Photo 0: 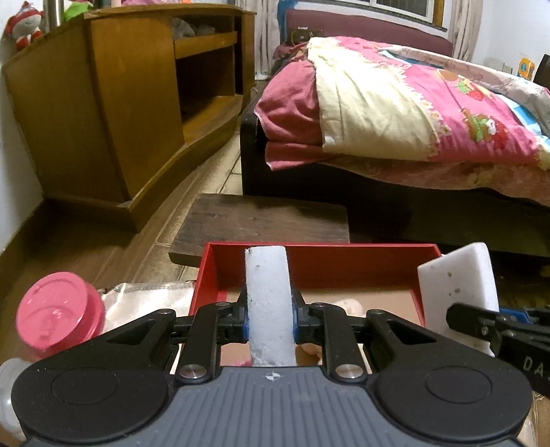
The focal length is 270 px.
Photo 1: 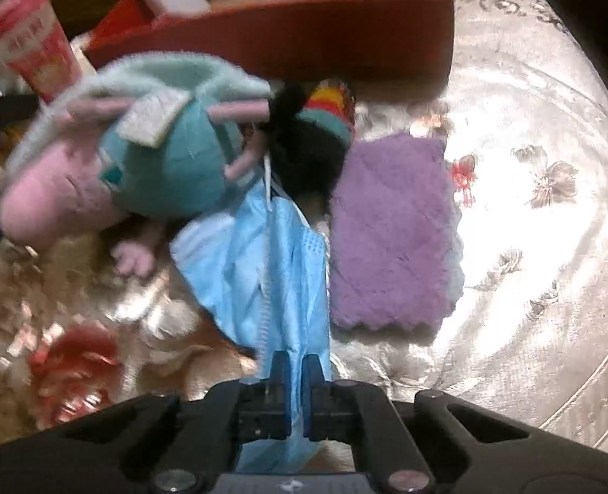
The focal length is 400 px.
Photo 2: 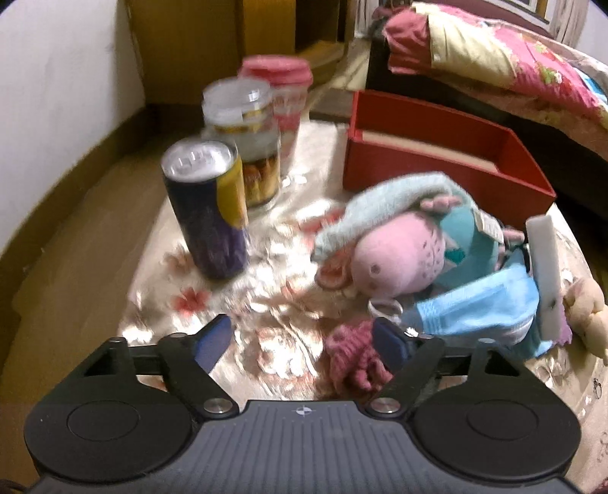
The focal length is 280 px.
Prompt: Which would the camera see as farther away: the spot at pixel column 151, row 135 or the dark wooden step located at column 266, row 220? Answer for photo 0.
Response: The spot at pixel column 151, row 135 is the more distant one.

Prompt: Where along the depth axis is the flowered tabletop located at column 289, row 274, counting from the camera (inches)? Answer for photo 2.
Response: Depth: 10.1 inches.

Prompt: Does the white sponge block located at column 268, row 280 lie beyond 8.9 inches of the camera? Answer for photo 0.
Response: no

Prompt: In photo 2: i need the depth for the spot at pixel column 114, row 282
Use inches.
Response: 21.5 inches.

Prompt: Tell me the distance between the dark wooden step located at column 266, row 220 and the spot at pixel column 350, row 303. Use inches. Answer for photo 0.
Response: I get 8.6 inches.

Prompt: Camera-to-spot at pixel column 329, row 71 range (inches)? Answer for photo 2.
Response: Somewhere near 44.4 inches.

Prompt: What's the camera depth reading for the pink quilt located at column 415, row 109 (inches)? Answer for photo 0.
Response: About 13.4 inches.

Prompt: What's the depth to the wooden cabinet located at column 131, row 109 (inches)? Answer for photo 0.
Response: It's 22.1 inches away.

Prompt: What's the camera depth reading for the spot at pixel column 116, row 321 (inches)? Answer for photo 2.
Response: It's about 19.5 inches away.

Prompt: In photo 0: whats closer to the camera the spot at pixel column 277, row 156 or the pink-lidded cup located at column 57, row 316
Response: The pink-lidded cup located at column 57, row 316 is the nearer one.

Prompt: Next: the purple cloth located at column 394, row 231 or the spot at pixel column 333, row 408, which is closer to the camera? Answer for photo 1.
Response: That would be the spot at pixel column 333, row 408.

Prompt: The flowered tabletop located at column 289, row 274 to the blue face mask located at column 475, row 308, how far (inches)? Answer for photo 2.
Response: ~6.3 inches

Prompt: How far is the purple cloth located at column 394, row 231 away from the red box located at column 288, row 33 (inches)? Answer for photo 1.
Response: approx 6.0 inches

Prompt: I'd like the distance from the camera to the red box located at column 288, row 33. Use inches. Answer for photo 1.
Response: I'd estimate 9.3 inches.

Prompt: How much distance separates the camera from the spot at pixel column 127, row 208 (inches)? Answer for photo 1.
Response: I'd estimate 8.6 inches.

